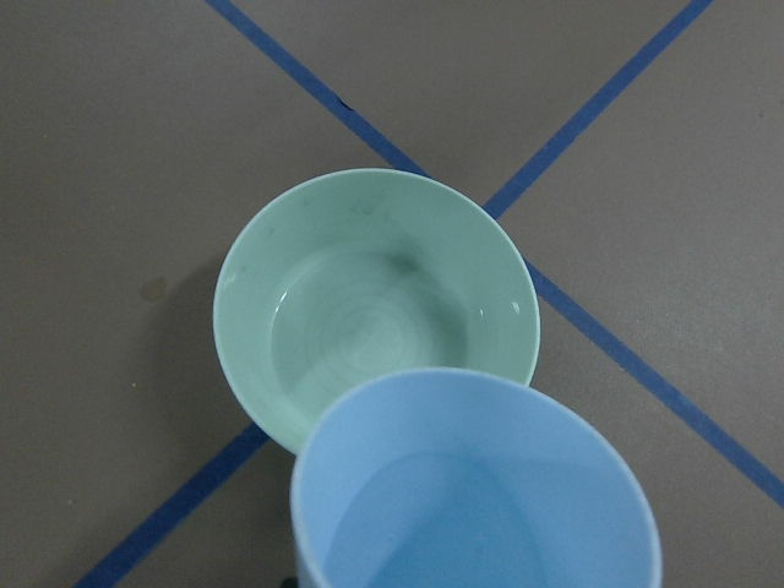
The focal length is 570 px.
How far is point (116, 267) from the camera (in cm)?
24.6
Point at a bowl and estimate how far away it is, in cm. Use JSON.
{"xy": [365, 275], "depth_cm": 25.6}
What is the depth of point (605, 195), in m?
0.292
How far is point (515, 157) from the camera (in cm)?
29.4
